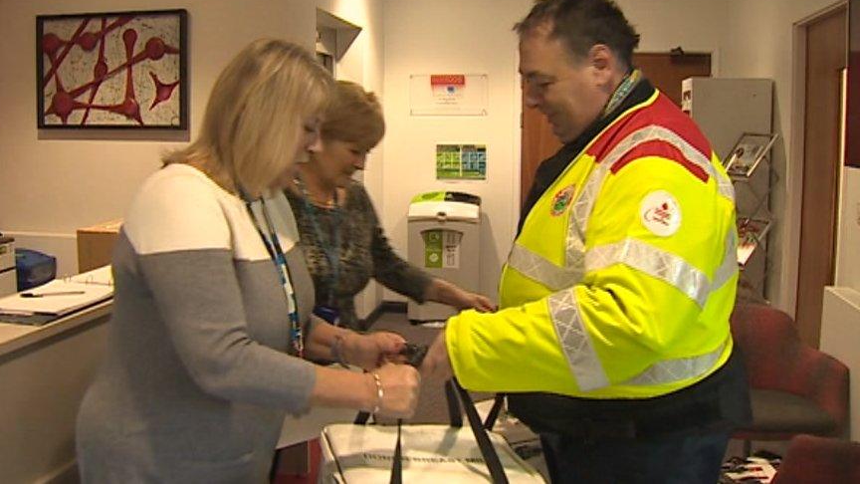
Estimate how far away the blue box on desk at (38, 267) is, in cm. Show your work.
Endpoints: (24, 248), (24, 290)
Physical size ≈ 22.9 cm
Size in pixels = 290 - 248 = 42 px
Focal length ≈ 900 px
Distance from the camera = focal length * physical size / size in pixels = 900 * 22.9 / 42 = 490.7 cm
